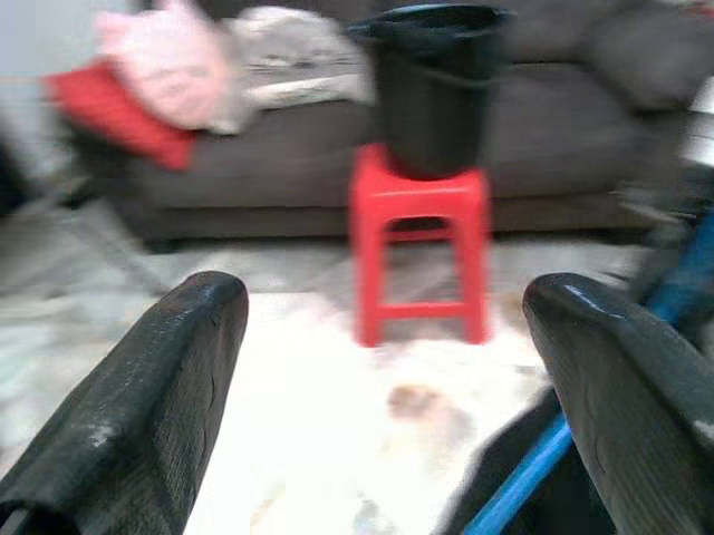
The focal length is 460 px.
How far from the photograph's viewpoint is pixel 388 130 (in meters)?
0.954

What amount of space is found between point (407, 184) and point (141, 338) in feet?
3.070

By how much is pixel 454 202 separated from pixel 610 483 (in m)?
0.930

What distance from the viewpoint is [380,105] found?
3.067 ft

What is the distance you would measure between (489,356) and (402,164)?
0.521 metres

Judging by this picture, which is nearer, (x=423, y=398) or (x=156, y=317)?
(x=156, y=317)

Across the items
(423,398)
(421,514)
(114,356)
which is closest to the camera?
(114,356)

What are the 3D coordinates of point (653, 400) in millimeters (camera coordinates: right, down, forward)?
(41, 18, 62)

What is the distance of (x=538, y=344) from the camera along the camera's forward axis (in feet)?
0.323

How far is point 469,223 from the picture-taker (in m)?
1.002

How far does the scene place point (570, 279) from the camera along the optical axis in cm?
9.7

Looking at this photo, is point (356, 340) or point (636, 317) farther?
point (356, 340)

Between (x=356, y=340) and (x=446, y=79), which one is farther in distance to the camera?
(x=356, y=340)

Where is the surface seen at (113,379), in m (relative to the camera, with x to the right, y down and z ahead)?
(-0.033, 0.015, 0.060)

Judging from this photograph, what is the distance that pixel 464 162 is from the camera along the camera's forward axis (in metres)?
0.962

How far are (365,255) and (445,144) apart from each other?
11.63 inches

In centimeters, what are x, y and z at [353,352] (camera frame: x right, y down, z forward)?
(-1.9, 21.2, 114.5)

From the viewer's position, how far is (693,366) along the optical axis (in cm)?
6.2

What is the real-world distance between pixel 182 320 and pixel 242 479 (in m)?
0.971

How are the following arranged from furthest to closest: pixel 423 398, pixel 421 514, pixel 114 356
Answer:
pixel 423 398, pixel 421 514, pixel 114 356

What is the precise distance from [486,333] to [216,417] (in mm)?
1142

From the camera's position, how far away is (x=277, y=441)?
97.7cm

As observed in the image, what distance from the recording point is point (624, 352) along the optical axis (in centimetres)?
6.8
